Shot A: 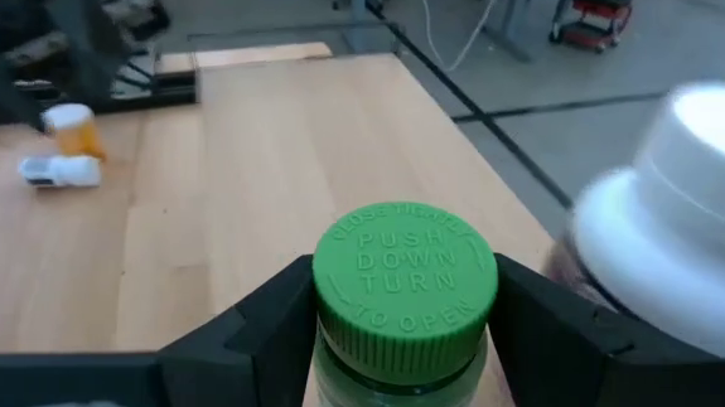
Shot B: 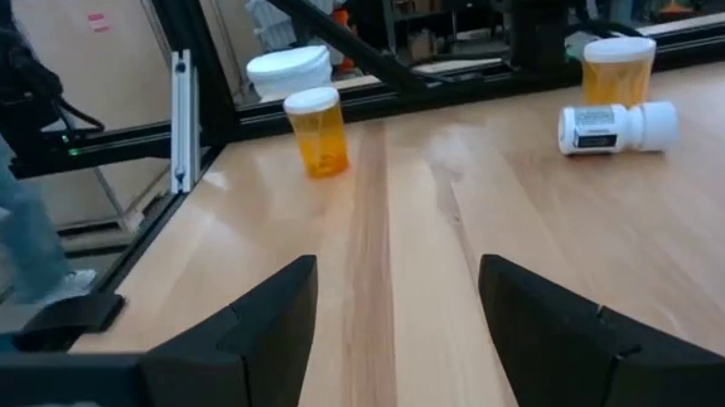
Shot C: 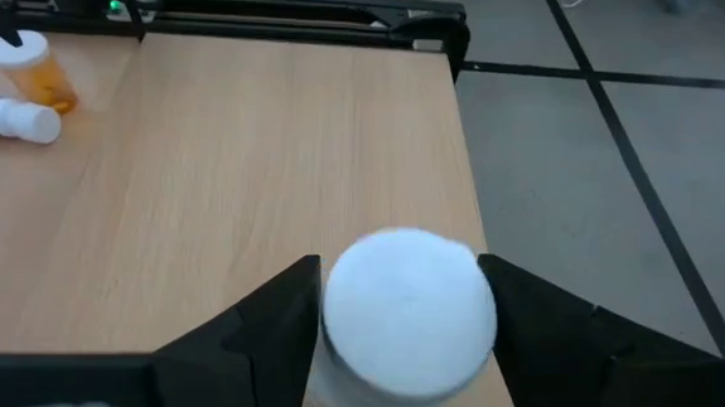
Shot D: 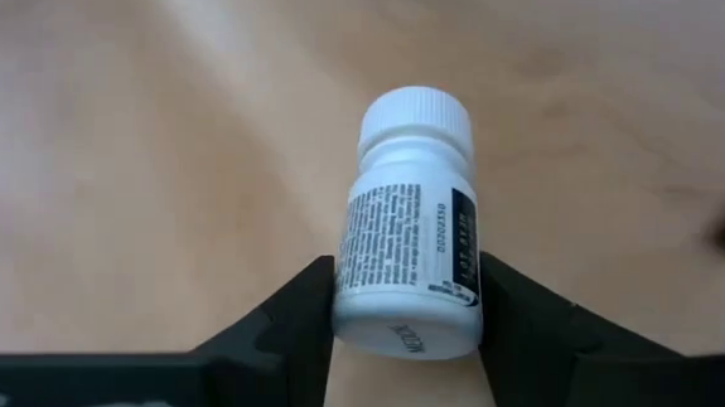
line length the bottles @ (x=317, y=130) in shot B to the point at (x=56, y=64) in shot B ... 6.3 ft.
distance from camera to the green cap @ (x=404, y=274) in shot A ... 0.3 ft.
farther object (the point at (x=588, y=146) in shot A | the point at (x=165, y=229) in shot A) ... The point at (x=588, y=146) in shot A.
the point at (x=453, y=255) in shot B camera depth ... 0.8 ft.
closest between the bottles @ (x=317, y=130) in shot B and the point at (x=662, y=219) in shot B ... The point at (x=662, y=219) in shot B.
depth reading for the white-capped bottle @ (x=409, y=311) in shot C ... 0.3 ft.
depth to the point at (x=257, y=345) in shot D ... 0.2 ft.
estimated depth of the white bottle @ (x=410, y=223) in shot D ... 0.3 ft.
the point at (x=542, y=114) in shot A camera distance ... 7.5 ft.
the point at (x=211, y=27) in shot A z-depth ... 9.7 ft.
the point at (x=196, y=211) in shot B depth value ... 1.1 ft.
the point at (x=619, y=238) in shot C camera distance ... 4.6 ft.
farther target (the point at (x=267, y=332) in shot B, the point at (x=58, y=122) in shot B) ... The point at (x=58, y=122) in shot B.
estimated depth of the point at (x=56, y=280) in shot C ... 1.0 ft.
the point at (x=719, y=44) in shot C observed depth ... 6.9 ft.
